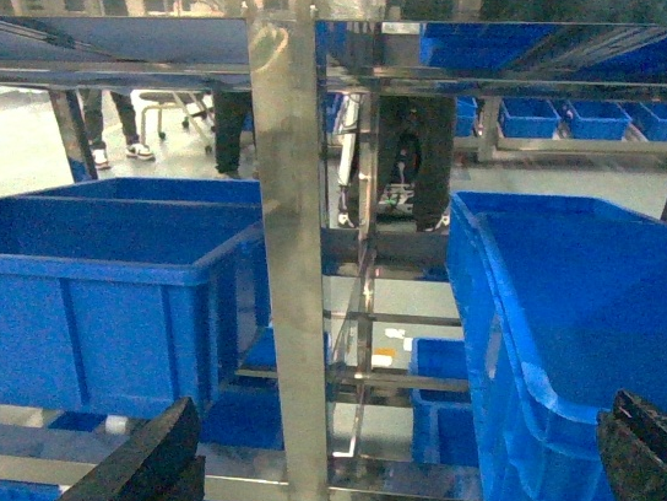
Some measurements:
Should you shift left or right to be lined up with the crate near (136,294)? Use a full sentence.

In the photo, the crate near (136,294) is found to the left of the gripper.

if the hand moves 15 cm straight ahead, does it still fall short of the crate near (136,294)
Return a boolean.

True

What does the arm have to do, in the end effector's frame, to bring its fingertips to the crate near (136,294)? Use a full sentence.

Move 21.4 cm to the left, 16.6 cm down and 31.9 cm forward.

